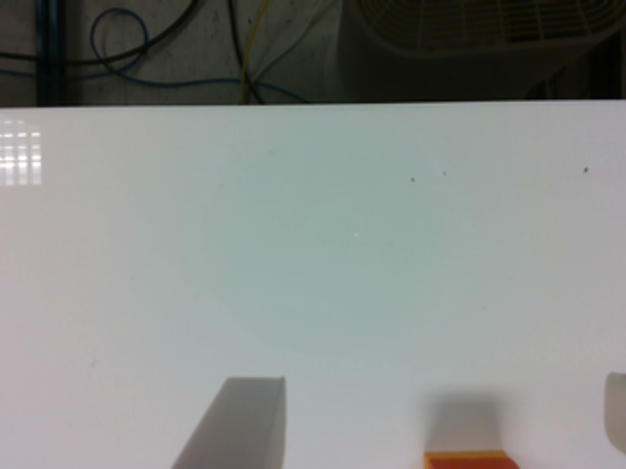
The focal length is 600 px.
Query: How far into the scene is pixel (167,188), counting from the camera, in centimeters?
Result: Roughly 29.7cm from the viewpoint.
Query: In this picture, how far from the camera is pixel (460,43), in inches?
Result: Pixel (460,43) sits about 31.6in away.
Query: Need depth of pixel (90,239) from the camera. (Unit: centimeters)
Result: Depth: 29.8cm.
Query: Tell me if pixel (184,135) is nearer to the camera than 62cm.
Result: yes
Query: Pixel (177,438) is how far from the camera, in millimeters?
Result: Approximately 298mm.
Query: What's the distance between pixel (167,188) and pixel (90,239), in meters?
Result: Roughly 0.045m.
